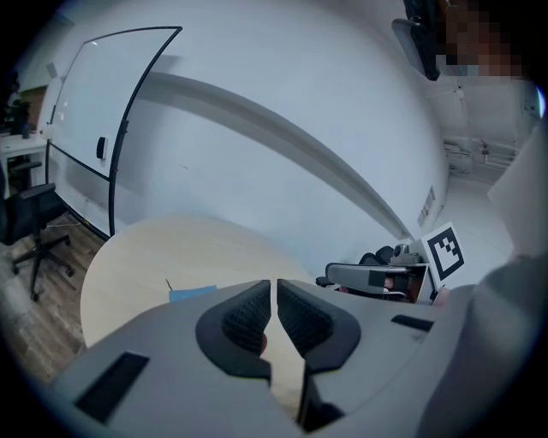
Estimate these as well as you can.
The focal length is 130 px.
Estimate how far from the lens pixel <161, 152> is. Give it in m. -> 0.697 metres, roughly.
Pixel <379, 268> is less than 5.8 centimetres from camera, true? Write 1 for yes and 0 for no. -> 0
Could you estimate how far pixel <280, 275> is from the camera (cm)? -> About 66.2 centimetres.
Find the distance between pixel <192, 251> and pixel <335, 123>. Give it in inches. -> Around 43.3 inches.
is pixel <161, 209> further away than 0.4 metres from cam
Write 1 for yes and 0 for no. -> 1
